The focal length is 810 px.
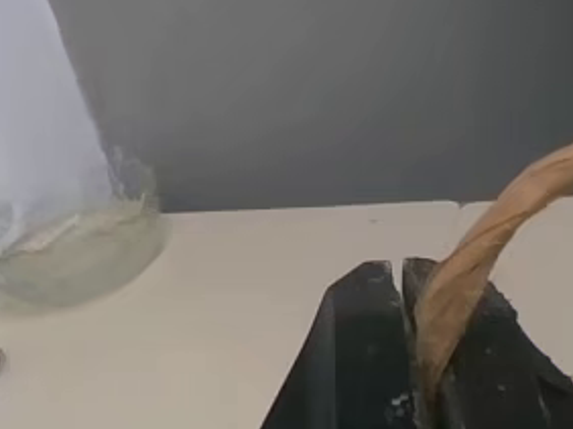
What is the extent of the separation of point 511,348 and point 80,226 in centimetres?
70.0

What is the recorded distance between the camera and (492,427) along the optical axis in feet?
0.207

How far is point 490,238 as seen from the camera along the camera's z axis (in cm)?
7.5

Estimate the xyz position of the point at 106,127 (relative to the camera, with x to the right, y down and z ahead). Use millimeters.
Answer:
(-189, -92, 866)

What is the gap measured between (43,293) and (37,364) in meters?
0.089

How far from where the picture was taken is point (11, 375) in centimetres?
61.8

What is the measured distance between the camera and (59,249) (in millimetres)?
673

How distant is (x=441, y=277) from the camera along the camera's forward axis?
0.075 meters

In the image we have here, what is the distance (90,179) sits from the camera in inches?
33.61

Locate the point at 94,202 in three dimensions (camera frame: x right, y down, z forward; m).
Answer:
(-0.194, -0.012, 0.836)

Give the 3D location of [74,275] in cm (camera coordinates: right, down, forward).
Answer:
(-17.6, 5.2, 68.5)

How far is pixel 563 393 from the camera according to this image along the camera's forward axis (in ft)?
0.219

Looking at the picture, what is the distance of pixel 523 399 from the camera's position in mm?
66

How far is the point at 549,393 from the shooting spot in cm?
6.6
